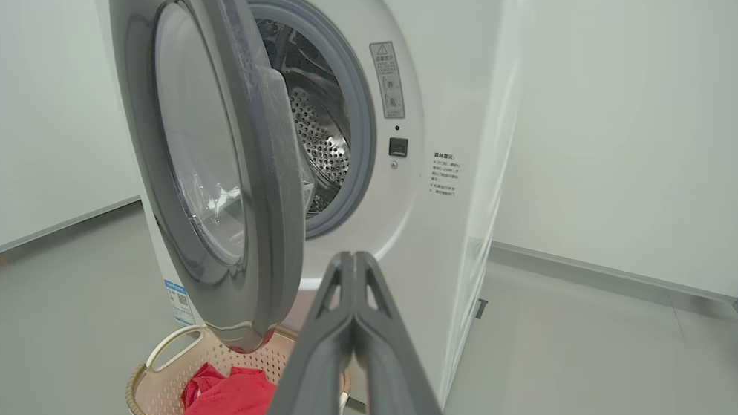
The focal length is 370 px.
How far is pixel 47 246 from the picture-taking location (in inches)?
45.74

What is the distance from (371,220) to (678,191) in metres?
0.780

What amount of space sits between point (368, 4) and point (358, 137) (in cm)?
13.8

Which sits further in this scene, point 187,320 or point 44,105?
point 44,105

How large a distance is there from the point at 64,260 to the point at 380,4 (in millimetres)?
1268

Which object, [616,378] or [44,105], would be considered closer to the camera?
[616,378]

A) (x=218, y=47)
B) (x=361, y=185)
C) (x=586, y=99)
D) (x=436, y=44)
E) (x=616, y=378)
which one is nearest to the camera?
(x=218, y=47)

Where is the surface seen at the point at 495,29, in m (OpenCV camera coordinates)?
(0.113, -0.161, 0.365)

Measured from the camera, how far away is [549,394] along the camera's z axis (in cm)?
67.4

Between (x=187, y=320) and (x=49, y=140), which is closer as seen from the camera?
(x=187, y=320)

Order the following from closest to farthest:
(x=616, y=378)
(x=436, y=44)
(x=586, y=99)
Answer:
(x=436, y=44) < (x=616, y=378) < (x=586, y=99)

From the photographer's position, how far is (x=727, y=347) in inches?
31.20

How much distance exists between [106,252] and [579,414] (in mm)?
1380

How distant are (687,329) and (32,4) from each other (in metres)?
1.880

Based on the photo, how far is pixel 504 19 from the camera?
36.3cm

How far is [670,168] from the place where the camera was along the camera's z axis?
2.823 ft

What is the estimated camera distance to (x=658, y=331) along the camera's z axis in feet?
2.807

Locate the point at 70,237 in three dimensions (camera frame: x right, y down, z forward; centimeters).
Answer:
(-109.7, 10.3, 122.4)

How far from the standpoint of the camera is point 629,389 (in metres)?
0.687

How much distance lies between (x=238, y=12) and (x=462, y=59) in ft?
0.718

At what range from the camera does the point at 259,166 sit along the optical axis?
0.833ft

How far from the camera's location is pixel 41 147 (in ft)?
3.260

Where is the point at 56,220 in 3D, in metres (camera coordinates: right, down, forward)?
(-0.967, 0.031, 1.034)
